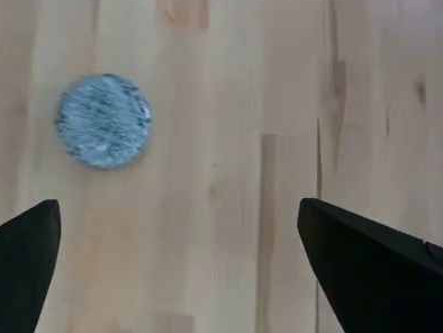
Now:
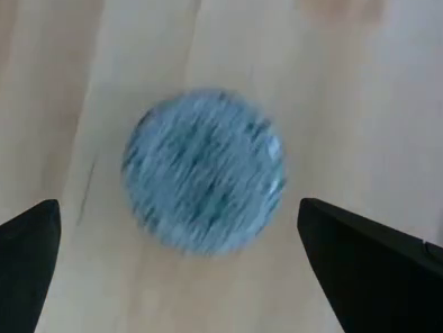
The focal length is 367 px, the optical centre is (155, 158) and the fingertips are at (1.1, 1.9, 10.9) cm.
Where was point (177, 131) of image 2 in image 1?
[84, 98]
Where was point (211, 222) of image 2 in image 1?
[111, 147]
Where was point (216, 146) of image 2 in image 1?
[108, 104]
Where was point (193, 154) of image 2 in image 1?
[95, 110]
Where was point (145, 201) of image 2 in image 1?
[71, 142]
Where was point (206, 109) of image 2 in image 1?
[100, 84]
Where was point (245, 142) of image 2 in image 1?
[124, 99]
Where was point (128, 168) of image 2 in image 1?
[57, 125]
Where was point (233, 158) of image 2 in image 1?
[119, 109]
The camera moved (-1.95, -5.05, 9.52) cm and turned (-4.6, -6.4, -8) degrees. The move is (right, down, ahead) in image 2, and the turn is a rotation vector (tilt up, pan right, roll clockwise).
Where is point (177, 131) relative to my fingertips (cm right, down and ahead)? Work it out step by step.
Same point in image 1: (84, 98)
Lens distortion: small
Without the rotation = (84, 98) rotated by (4.6, 6.4, 8) degrees = (136, 62)
Parallax in y = 62 − 131 = -69 px
Pixels from centre = 62 − 158 = -96 px
Depth = (focal length × move down − pixels from centre × move ahead) ÷ parallax = (367 × (-5.05) − (-96) × 9.52) ÷ (-69) = (-1853.35 − (-913.92)) ÷ (-69) = -939.43 ÷ (-69) = 13.6 cm
Right of the camera = (x − centre x) × depth ÷ focal length = (177 − 155) × 13.6 ÷ 367 = 0.8 cm
Down from the camera = (y − centre y) × depth ÷ focal length = (131 − 158) × 13.6 ÷ 367 = -1.0 cm
Offset = (right, down, depth) − fingertips = (0.8, -1.0, 13.6) − (1.1, 1.9, 10.9) = (-0.3, -2.9, 2.7) cm
Between the fingers? no
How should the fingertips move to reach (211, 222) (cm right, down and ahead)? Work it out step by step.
Same point in image 1: (111, 147)
Lens distortion: small
Without the rotation = (111, 147) rotated by (4.6, 6.4, 8) degrees = (156, 114)
Parallax in y = 114 − 222 = -108 px
Pixels from centre = 114 − 158 = -44 px
Depth = (focal length × move down − pixels from centre × move ahead) ÷ parallax = (367 × (-5.05) − (-44) × 9.52) ÷ (-108) = (-1853.35 − (-418.88)) ÷ (-108) = -1434.47 ÷ (-108) = 13.3 cm
Right of the camera = (x − centre x) × depth ÷ focal length = (211 − 155) × 13.3 ÷ 367 = 2.0 cm
Down from the camera = (y − centre y) × depth ÷ focal length = (222 − 158) × 13.3 ÷ 367 = 2.3 cm
Offset = (right, down, depth) − fingertips = (2.0, 2.3, 13.3) − (1.1, 1.9, 10.9) = (0.9, 0.4, 2.4) cm
Between the fingers? no
